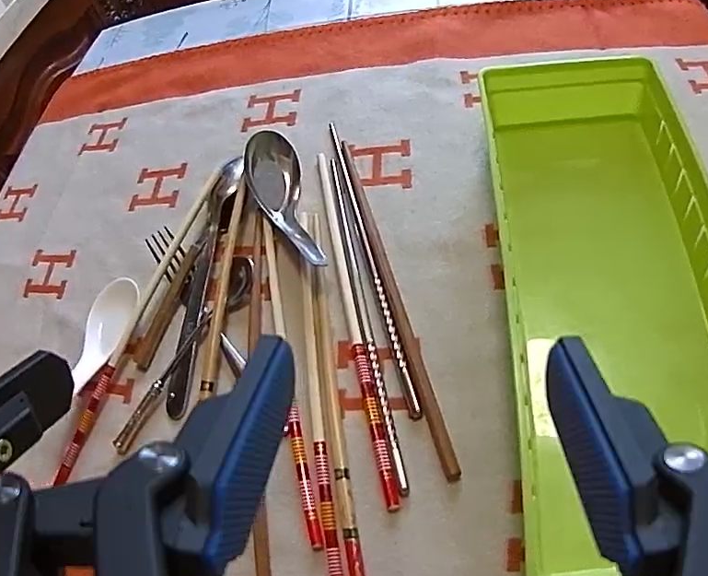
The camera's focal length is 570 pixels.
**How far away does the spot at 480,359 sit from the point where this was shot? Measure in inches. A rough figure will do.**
11 inches

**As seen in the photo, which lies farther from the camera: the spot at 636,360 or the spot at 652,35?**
The spot at 652,35

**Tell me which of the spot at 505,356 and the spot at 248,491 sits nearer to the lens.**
The spot at 248,491

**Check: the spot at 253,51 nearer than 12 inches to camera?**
Nope

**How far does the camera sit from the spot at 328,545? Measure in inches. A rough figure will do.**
10 inches

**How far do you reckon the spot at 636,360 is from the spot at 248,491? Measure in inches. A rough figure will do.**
9 inches

